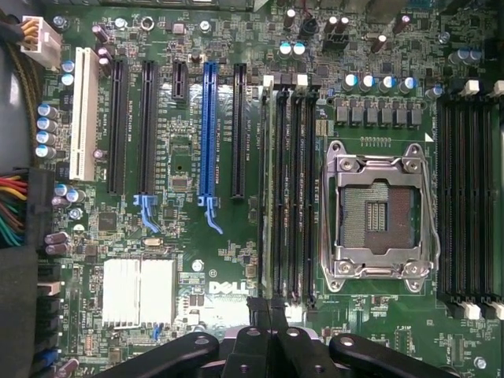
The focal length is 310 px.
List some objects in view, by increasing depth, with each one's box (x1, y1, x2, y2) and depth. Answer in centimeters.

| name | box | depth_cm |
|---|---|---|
| white plastic power connector | [20, 16, 61, 72] | 19.6 |
| green computer motherboard | [46, 2, 504, 378] | 20.4 |

